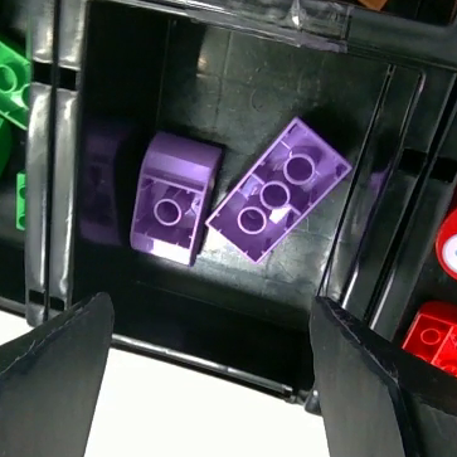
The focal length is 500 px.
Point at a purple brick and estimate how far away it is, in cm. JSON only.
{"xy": [299, 170], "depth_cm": 21.0}
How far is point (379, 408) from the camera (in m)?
0.081
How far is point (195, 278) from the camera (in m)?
0.267
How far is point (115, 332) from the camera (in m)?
0.245
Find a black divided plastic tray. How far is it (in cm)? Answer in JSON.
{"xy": [145, 66], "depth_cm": 20.3}
